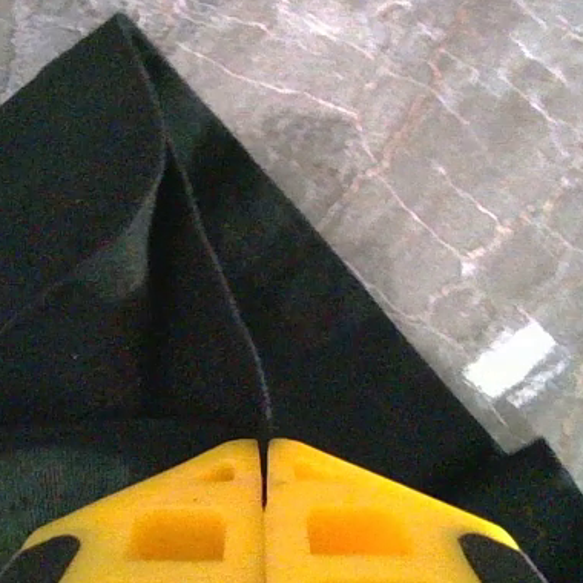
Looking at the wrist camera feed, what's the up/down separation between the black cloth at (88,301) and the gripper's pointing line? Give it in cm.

up 0.2 centimeters

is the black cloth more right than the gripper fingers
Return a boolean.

false

